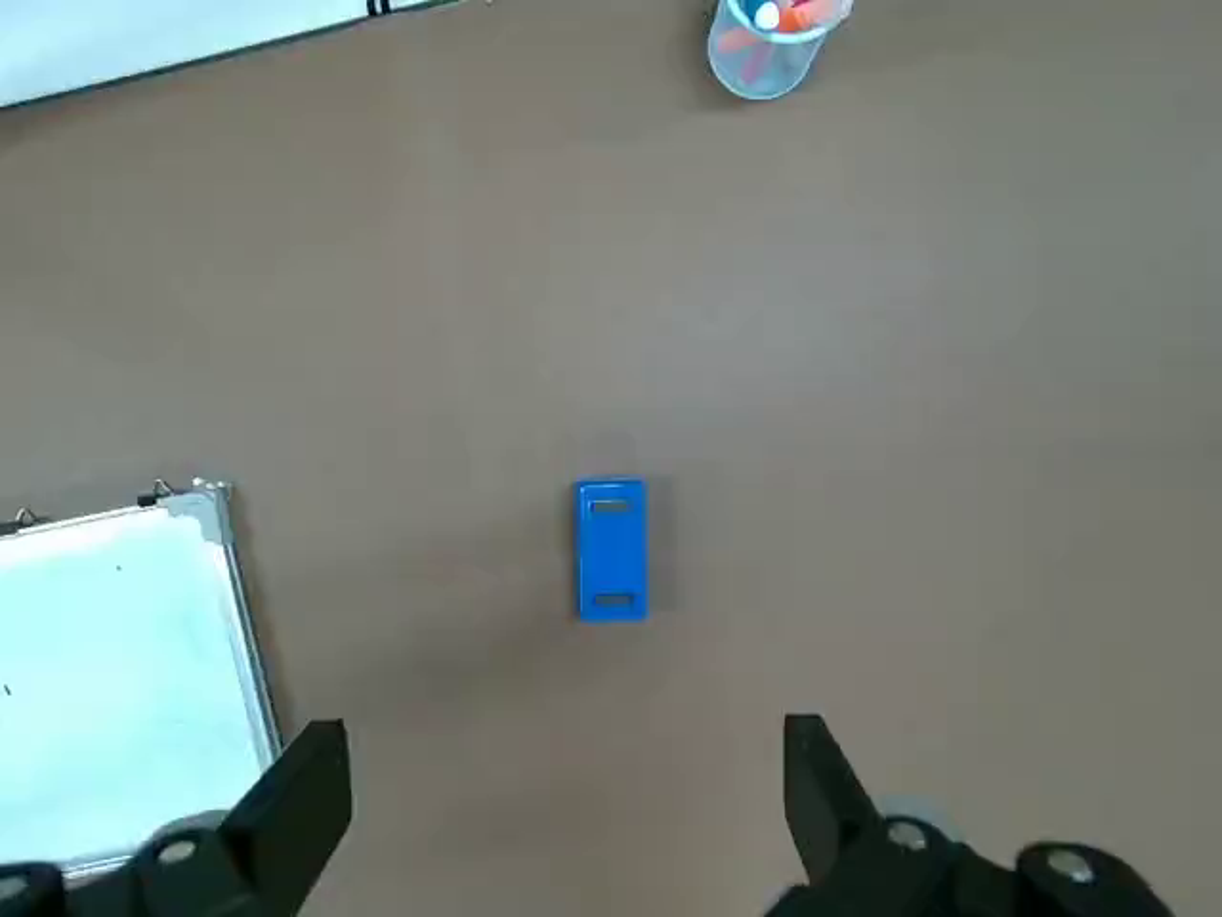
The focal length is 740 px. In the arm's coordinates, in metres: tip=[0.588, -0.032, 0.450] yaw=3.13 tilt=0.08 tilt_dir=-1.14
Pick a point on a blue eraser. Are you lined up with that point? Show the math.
Blue eraser: pixel (613, 549)
Where the gripper would land: (623, 510)
Error right in the image: about -0.007 m
Error up in the image: about -0.030 m
Image right, in the arm's axes = (cos(yaw), sin(yaw)) = (cos(3.13), sin(3.13)) = (-1.000, 0.012)
Image up, in the arm's axes = (-sin(yaw), cos(yaw)) = (-0.012, -1.000)
Move = error right * image right + error up * image up = -0.007 * (-1.000, 0.012) + (-0.030) * (-0.012, -1.000) = (0.007, 0.030) m
New position = tip + move = (0.588, -0.032) + (0.007, 0.030) = (0.595, -0.002) m
Distance to move = sqrt(0.007^2 + 0.030^2) = 0.031 m
Lined up (within 0.02 m)? 0.031 >= 0.02, so no
